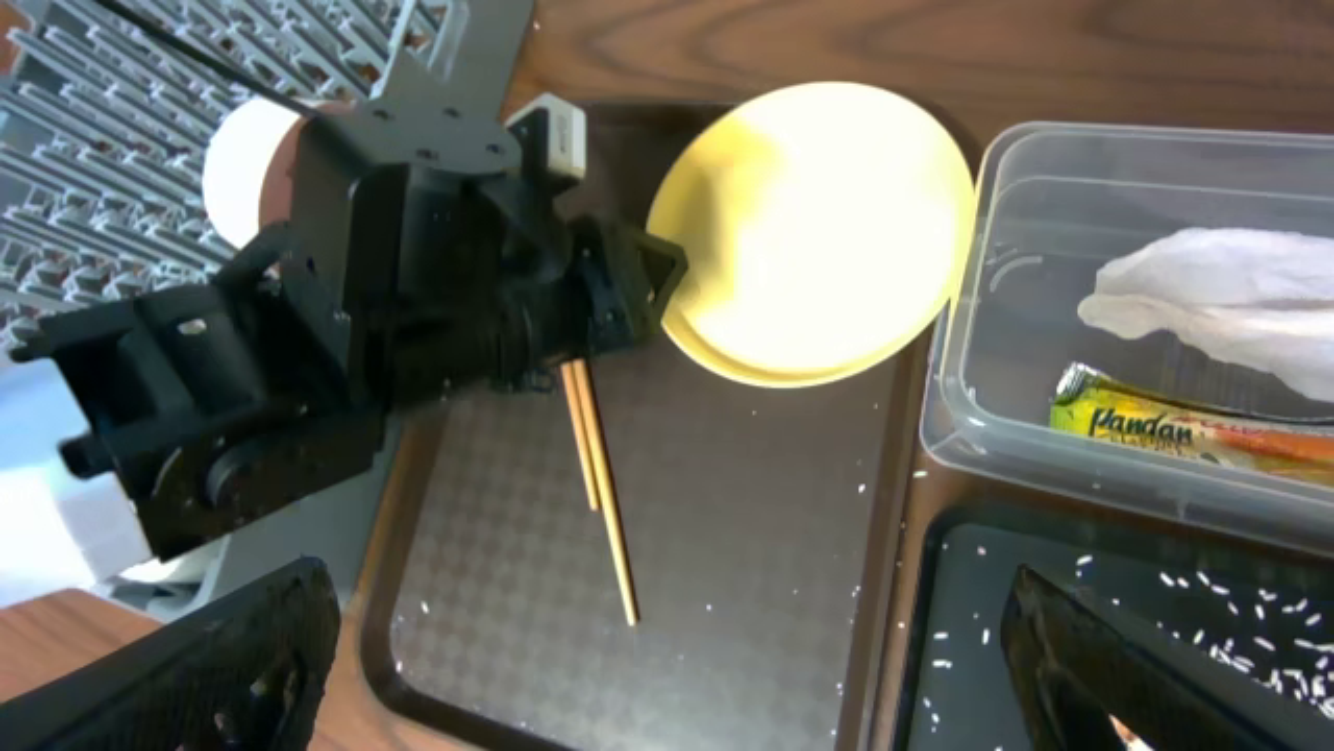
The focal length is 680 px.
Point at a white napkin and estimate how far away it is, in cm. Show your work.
Position in the image: (1230, 288)
Edge pixels: (1206, 351), (1245, 230)
Span in the image = √((1245 - 1206)² + (351 - 230)²) = 127 px
Real span ≈ 5.5 cm
Depth = focal length × real span / span in the image = 680 × 5.5 / 127 = 29.4 cm
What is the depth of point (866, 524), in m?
0.351
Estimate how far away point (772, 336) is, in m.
0.393
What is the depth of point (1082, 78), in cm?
37.9
